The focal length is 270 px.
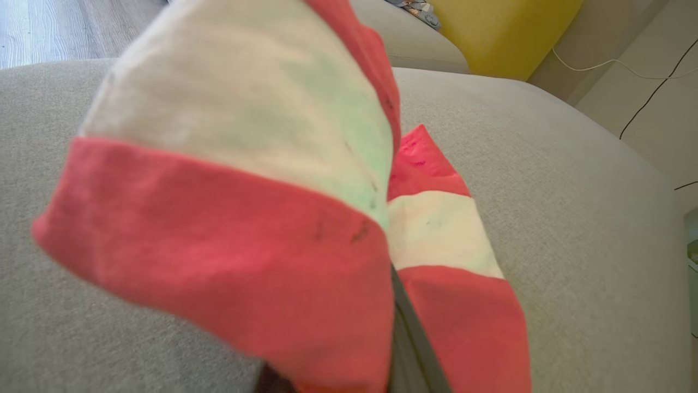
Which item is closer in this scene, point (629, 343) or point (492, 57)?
point (629, 343)

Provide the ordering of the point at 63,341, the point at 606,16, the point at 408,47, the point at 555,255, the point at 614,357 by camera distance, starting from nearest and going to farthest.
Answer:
1. the point at 63,341
2. the point at 614,357
3. the point at 555,255
4. the point at 408,47
5. the point at 606,16

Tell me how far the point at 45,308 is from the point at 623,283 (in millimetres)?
345

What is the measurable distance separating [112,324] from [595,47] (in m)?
1.11

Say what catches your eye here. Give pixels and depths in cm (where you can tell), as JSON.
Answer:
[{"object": "yellow cushion", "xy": [502, 33], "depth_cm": 70.3}, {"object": "seat", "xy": [573, 191]}]

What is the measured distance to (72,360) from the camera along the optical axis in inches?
3.94

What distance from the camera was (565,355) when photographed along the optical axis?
141mm

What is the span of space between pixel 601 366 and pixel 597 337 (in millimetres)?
18

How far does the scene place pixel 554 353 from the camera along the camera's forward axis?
14.1 centimetres

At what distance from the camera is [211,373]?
0.351ft

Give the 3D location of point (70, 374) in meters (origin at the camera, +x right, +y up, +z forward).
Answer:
(-0.106, -0.068, 0.097)

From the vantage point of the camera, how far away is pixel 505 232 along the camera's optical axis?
19.5 cm

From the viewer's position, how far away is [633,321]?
0.561 ft

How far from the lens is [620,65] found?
70.4 centimetres

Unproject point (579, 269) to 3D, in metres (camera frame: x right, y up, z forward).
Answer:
(0.166, -0.052, 0.190)

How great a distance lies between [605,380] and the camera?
0.14m

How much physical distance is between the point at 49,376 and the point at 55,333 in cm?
1.7

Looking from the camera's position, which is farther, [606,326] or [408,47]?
[408,47]
